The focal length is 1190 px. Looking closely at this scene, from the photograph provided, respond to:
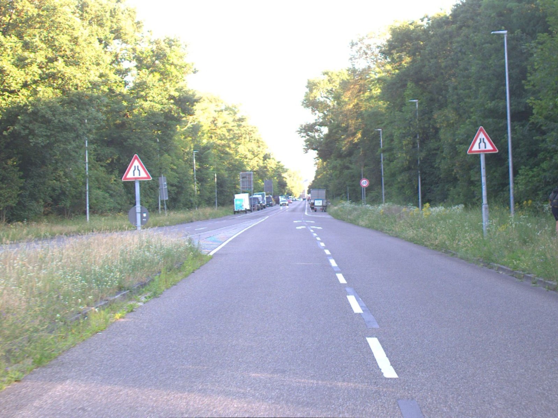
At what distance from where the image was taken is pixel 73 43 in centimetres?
7385

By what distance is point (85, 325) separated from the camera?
43.9ft

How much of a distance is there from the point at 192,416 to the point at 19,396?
1690 millimetres

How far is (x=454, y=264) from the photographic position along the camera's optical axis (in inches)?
1154

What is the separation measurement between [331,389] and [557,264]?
13.4 m

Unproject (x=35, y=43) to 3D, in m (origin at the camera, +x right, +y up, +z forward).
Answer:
(-15.19, 10.27, 74.13)

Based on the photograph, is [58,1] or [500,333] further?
[58,1]

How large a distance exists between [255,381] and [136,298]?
335 inches

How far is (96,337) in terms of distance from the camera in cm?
1327

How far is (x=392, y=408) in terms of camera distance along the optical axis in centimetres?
894

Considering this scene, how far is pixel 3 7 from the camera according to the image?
73880 millimetres

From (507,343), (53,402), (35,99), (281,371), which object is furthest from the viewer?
(35,99)

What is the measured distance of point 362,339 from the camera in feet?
43.7

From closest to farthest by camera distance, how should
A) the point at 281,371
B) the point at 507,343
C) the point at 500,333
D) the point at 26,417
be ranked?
1. the point at 26,417
2. the point at 281,371
3. the point at 507,343
4. the point at 500,333

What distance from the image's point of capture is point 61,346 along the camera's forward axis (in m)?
11.0

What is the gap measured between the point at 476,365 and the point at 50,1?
228 ft

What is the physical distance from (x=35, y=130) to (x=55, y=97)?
2367 mm

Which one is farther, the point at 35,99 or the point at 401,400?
the point at 35,99

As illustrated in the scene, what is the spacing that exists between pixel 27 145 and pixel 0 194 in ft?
11.9

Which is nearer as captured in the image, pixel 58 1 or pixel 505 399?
pixel 505 399

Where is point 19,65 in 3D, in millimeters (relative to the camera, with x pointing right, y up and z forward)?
(-15406, 8457, 70550)

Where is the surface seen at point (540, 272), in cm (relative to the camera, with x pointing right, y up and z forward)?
(510, -123, 2340)

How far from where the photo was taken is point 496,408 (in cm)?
905
